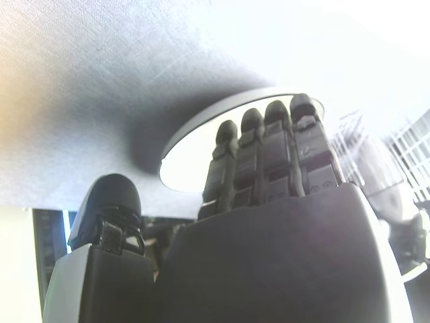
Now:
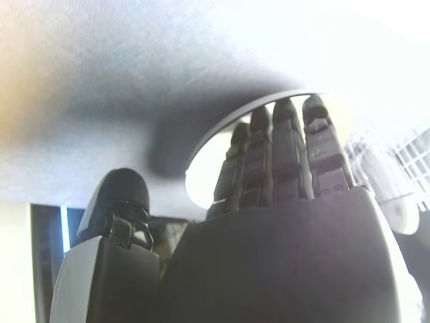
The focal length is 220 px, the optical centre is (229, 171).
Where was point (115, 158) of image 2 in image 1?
[99, 157]
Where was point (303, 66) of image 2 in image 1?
[276, 52]
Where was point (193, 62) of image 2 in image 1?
[158, 54]
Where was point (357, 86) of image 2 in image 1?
[339, 71]
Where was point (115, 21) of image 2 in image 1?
[70, 17]
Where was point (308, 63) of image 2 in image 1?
[280, 49]
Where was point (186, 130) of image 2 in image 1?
[166, 126]
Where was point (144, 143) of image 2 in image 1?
[125, 141]
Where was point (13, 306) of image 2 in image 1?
[19, 312]
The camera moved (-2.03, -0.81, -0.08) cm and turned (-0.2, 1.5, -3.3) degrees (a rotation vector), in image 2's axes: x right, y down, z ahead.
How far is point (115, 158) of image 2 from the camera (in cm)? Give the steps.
Match in image 1: (99, 157)
Lens distortion: small
With the camera's turn undone = (99, 157) rotated by (0.2, -1.5, 3.3) degrees = (92, 148)
Disparity in x = 92 - 115 = -23 px
Pixels from centre = 92 - 229 = -137 px
Depth = (focal length × move right - pixels from centre × move ahead) / disparity = (220 × (-2.03) - (-137) × (-0.08)) / (-23) = (-446.6 - 10.96) / (-23) = -457.56 / (-23) = 19.9 cm
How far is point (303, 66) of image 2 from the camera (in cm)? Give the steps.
Match in image 1: (276, 52)
Lens distortion: small
With the camera's turn undone = (276, 52) rotated by (0.2, -1.5, 3.3) degrees = (277, 54)
Disparity in x = 277 - 303 = -26 px
Pixels from centre = 277 - 229 = 48 px
Depth = (focal length × move right - pixels from centre × move ahead) / disparity = (220 × (-2.03) - 48 × (-0.08)) / (-26) = (-446.6 - (-3.84)) / (-26) = -442.76 / (-26) = 17.0 cm
